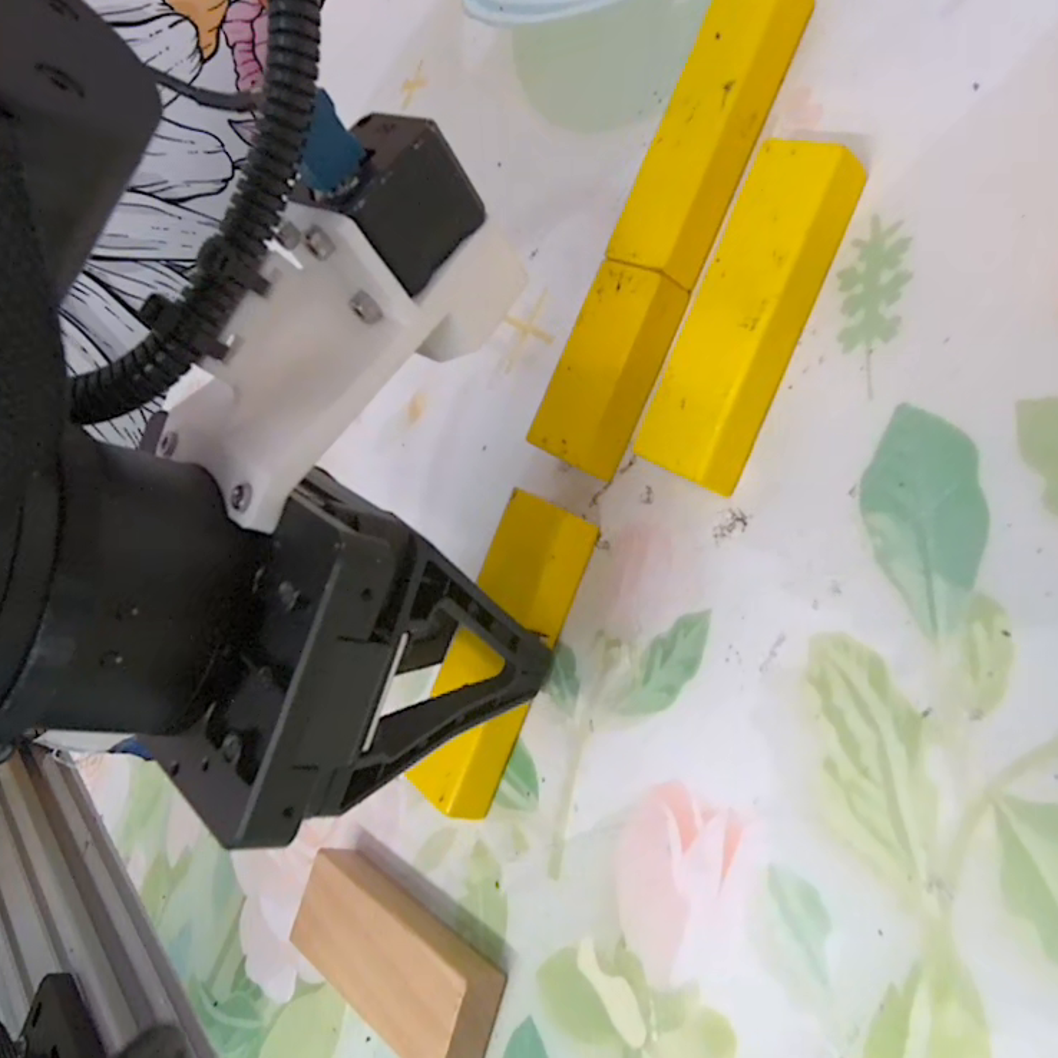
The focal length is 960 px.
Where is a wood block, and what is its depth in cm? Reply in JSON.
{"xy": [399, 962], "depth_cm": 28.3}
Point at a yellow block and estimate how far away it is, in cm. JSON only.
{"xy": [792, 215], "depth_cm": 25.7}
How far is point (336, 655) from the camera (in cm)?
20.9
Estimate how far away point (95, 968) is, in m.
0.434
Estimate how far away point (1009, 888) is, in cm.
19.1
